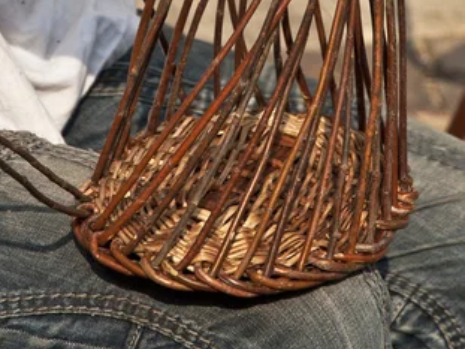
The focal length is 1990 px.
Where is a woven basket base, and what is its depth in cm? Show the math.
Pixel: (248, 237)
Edges: (75, 225), (410, 207)
Size in pixels = √((410 - 75)² + (225 - 207)²) = 335 px
True size ≈ 15.5 cm
Distance from the camera = focal length · true size / size in pixels = 1990 · 15.5 / 335 = 92.1 cm
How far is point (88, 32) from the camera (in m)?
1.177
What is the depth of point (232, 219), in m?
0.922
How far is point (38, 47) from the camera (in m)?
1.157
